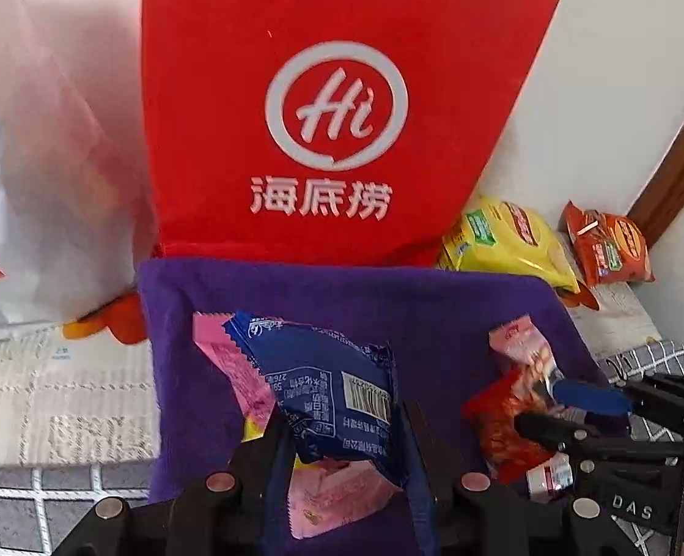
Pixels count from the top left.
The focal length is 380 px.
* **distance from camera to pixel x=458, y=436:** 9.2 in.
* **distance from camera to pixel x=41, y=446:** 6.5 in.
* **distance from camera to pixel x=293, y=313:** 10.6 in.
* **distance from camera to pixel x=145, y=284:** 9.1 in.
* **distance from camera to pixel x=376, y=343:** 10.8 in.
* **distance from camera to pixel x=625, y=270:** 16.9 in.
